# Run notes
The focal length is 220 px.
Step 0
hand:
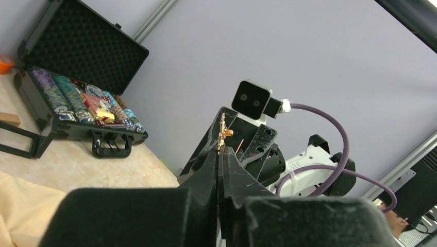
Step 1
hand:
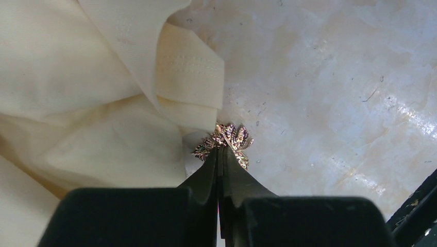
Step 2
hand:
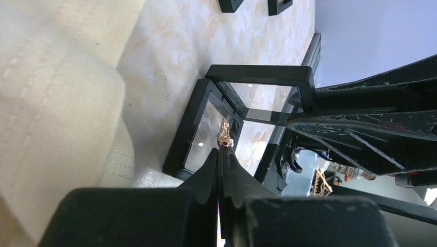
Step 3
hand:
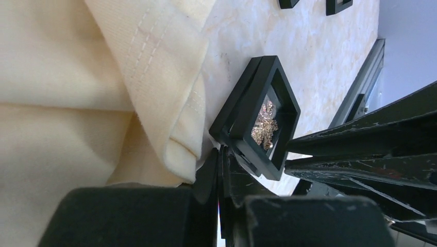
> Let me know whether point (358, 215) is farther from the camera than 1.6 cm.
Yes.
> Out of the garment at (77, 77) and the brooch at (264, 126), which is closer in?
garment
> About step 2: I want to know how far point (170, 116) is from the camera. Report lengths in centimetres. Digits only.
13.7
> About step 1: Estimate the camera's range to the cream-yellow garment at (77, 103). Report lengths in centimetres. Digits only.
11.3
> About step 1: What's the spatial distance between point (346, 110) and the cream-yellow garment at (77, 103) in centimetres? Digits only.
16.8
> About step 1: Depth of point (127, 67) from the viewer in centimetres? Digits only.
9.4
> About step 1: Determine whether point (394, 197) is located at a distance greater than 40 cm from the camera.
No.
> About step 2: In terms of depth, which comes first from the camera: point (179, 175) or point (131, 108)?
point (131, 108)
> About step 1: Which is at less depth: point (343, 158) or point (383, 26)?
point (383, 26)
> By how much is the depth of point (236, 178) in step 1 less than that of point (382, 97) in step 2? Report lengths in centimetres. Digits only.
4.4
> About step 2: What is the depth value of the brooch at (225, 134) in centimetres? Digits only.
15.2
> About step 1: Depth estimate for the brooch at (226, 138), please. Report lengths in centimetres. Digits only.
15.2
